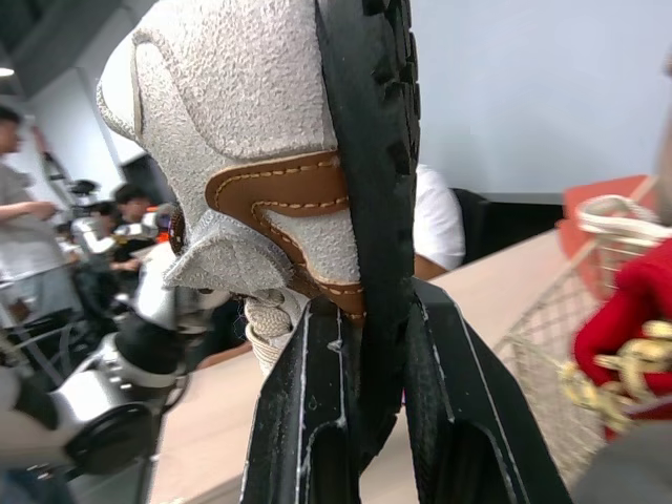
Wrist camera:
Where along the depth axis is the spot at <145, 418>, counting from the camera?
12.3 inches

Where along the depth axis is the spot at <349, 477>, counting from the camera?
2.4 inches

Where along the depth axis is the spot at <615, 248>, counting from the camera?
9.4 inches

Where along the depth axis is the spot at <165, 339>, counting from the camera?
12.4 inches

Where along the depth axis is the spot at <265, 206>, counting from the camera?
3.0 inches

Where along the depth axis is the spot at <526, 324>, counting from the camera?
9.6 inches

